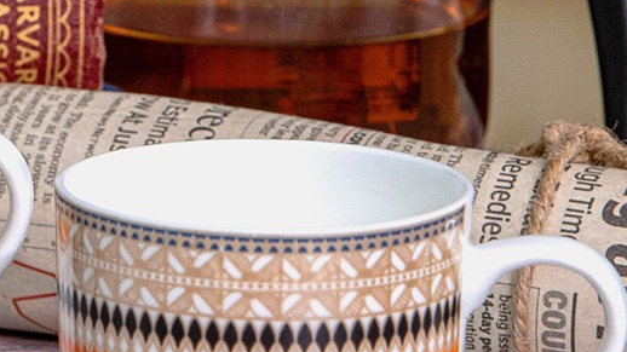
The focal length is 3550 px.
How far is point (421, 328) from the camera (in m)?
0.659
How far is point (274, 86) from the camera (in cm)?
90.5
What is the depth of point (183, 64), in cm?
91.1
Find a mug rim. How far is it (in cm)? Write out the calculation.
Location: (262, 228)
Endpoints: (56, 194), (471, 194)
Size in pixels = 471 - 56 = 415 px
Actual size ≈ 7.7 cm
Distance = focal length * actual size / size in pixels = 3550 * 7.7 / 415 = 65.9 cm
